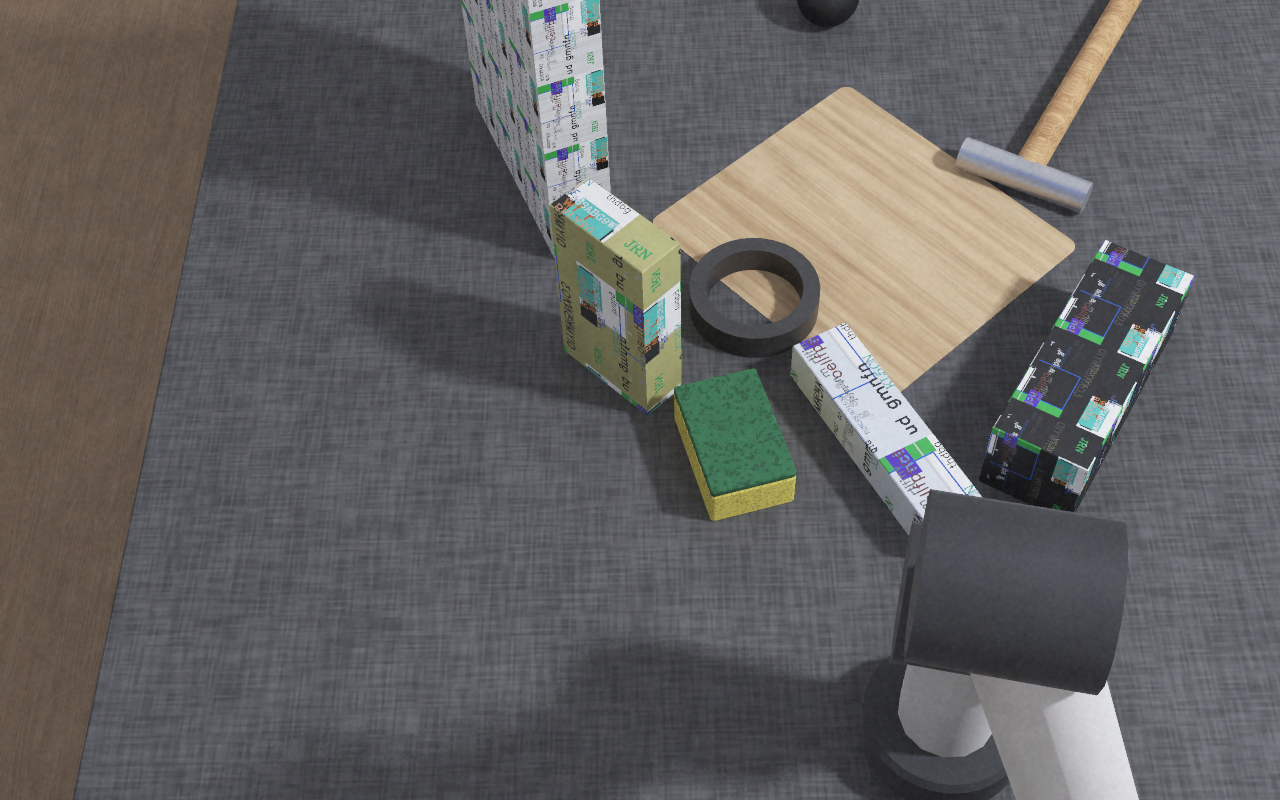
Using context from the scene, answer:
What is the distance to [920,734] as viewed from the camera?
1.022 metres

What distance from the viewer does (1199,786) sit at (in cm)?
105.2

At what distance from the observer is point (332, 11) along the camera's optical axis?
1.511m

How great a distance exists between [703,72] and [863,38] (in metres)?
0.151

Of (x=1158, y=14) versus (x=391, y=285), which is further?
(x=1158, y=14)

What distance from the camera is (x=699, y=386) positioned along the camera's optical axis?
1.200 m

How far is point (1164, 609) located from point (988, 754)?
0.621 ft

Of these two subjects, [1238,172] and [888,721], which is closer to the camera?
[888,721]

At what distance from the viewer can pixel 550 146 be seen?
122.4 cm

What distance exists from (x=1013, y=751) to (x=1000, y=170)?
2.149 feet

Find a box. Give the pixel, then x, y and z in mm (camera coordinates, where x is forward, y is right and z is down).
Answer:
(1085, 379), at (1157, 317, -15)

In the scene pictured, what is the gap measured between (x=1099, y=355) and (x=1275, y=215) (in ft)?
0.919

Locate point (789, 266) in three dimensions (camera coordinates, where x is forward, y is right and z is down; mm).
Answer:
(1291, 119, -106)

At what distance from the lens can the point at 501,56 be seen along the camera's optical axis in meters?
1.257

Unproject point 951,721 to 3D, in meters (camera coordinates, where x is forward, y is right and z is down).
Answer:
(0.988, 0.189, 0.195)

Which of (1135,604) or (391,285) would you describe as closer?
(1135,604)

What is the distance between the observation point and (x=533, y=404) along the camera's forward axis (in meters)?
1.243

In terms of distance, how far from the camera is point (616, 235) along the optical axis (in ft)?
3.666
